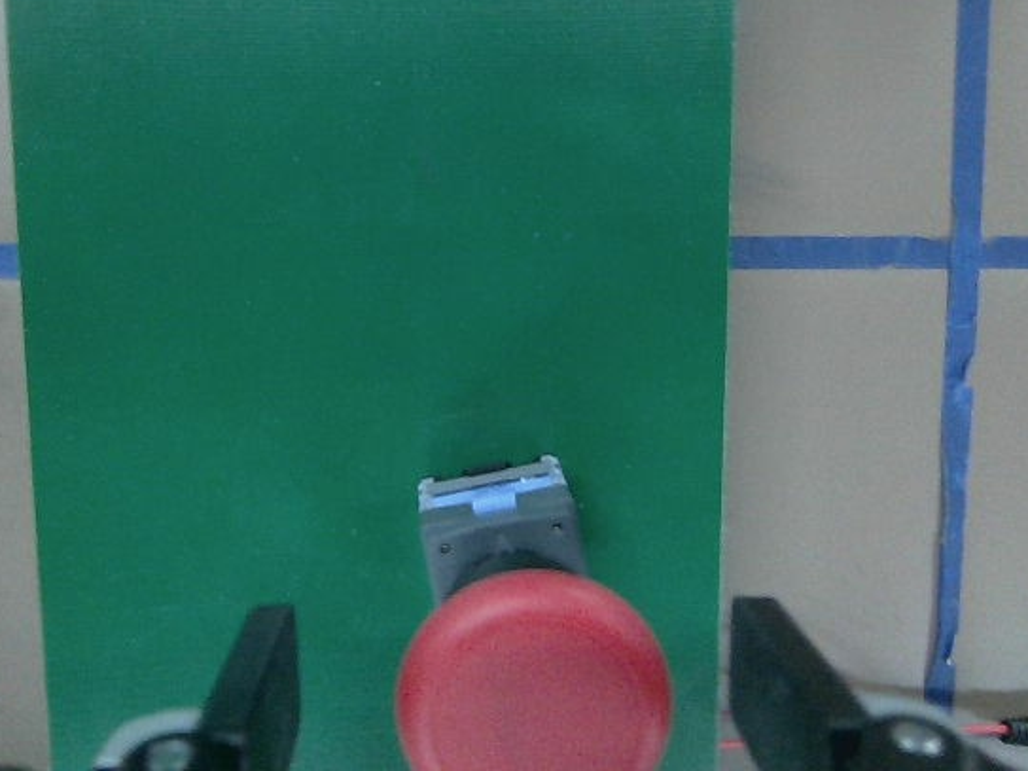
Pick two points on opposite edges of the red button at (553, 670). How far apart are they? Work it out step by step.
Physical size ≈ 5.0 cm
Edges: (402, 670), (665, 670)
Size in pixels = 665 - 402 = 263 px
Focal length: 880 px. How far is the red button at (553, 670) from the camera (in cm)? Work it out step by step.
Depth = focal length × physical size / size in pixels = 880 × 5.0 / 263 = 16.7 cm
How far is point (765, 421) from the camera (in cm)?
26.8
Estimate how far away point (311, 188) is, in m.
0.183
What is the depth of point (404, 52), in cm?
18.2
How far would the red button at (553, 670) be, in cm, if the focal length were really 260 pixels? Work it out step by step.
Depth = focal length × physical size / size in pixels = 260 × 5.0 / 263 = 4.9 cm
